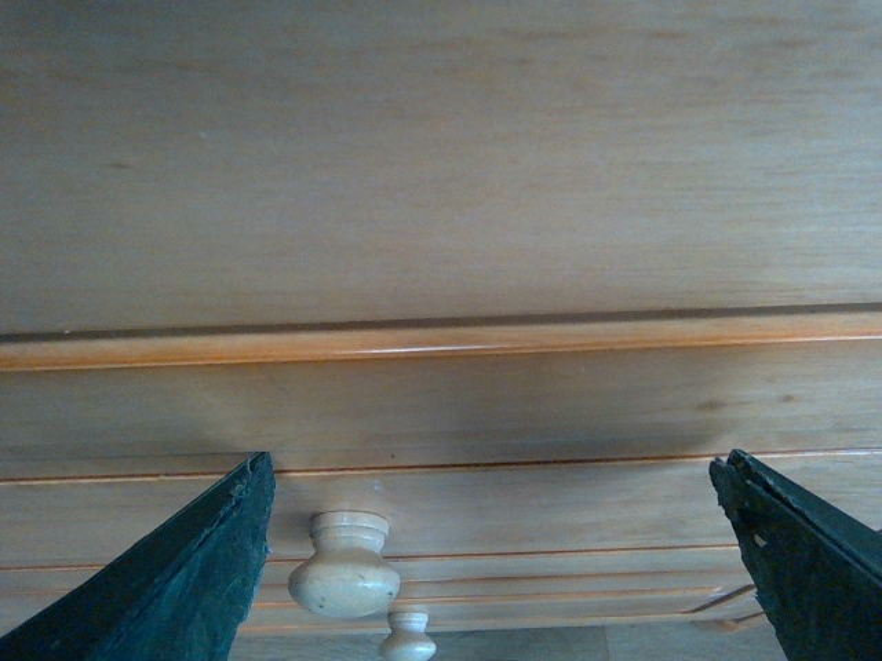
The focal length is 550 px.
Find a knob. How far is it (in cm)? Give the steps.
Position in the image: (346, 565)
Edge pixels: (344, 511), (344, 617)
Apparent size = 617 − 511 = 106 px
Physical size ≈ 2.2 cm
Depth = focal length × physical size / apparent size = 550 × 2.2 / 106 = 11.4 cm
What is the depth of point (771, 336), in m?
0.072
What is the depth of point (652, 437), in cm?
9.6
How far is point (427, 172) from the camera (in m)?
0.056
